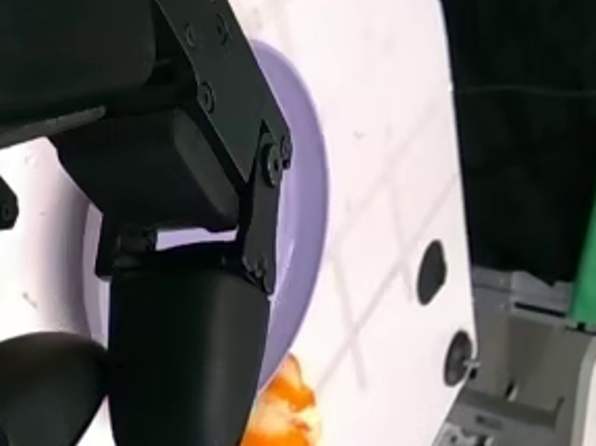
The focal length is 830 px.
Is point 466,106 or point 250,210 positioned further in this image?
point 466,106

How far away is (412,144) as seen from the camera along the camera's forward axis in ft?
2.158

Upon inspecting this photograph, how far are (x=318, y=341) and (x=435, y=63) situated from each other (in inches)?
9.55

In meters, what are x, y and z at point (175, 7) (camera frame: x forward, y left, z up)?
(0.127, 0.019, 0.033)

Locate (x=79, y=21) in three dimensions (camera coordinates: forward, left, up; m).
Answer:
(0.089, 0.024, 0.022)

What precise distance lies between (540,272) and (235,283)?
39.93 inches

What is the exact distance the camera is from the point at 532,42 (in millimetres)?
926

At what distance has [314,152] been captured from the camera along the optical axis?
18.83 inches

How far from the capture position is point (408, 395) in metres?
0.751

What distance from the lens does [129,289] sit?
0.126 m

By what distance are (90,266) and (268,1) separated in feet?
0.620

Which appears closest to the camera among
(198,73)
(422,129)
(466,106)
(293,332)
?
(198,73)

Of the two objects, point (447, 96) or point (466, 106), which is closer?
point (447, 96)

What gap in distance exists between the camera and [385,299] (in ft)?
2.181

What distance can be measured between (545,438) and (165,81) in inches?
53.03

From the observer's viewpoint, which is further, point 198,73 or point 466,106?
point 466,106

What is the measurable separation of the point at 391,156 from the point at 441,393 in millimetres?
300

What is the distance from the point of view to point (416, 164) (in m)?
0.672

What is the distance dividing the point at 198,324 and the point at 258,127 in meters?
0.040

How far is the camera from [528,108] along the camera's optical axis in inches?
38.13

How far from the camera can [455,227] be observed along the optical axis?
776 mm

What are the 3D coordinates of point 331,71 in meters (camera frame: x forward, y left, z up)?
(0.529, -0.018, 0.093)

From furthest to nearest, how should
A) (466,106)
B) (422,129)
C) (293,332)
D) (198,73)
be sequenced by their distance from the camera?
(466,106) → (422,129) → (293,332) → (198,73)
